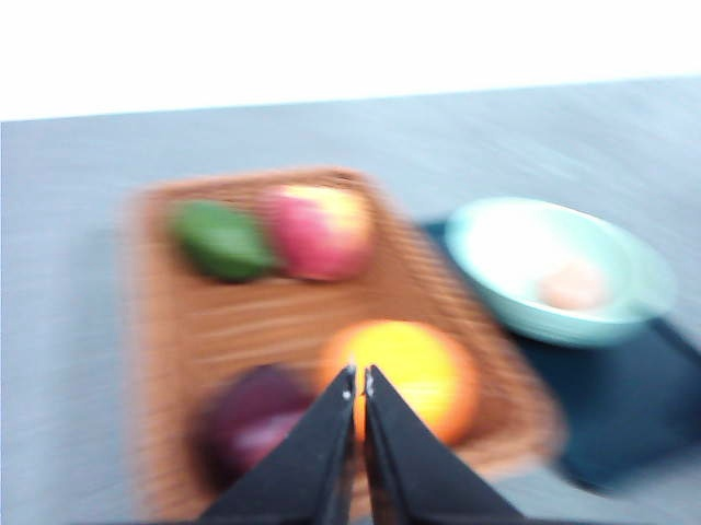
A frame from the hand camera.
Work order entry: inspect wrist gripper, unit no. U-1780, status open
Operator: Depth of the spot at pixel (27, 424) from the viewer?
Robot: ~30.0 cm
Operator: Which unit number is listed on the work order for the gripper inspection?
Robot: The unit number listed is U-1780.
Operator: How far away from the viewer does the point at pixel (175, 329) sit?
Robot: ~31.9 cm
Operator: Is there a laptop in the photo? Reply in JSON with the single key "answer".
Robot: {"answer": "no"}
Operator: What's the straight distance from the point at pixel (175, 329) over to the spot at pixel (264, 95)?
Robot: ~47.6 cm
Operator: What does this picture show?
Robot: A blurry view past dark gripper fingers shows a brown tray holding colourful produce-like items, next to a pale green bowl with a small pinkish item in it, all on a grey surface.
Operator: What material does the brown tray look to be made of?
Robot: The brown tray looks like it is made of wood.
